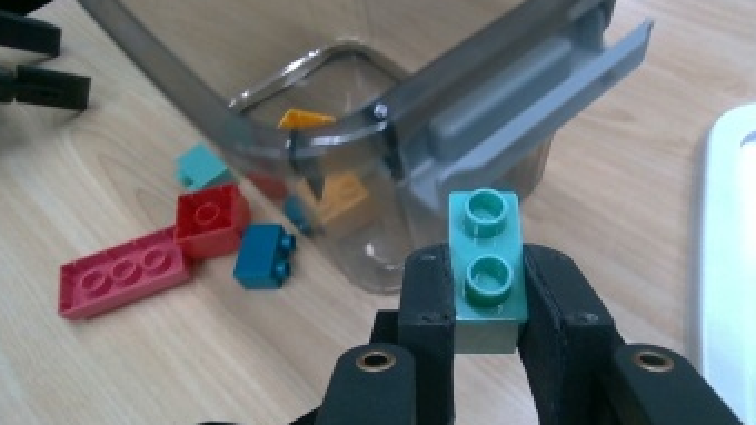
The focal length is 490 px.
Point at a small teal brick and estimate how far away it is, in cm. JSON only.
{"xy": [490, 305], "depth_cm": 9.2}
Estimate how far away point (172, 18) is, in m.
0.28
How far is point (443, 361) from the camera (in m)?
0.07
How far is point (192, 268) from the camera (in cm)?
25.8
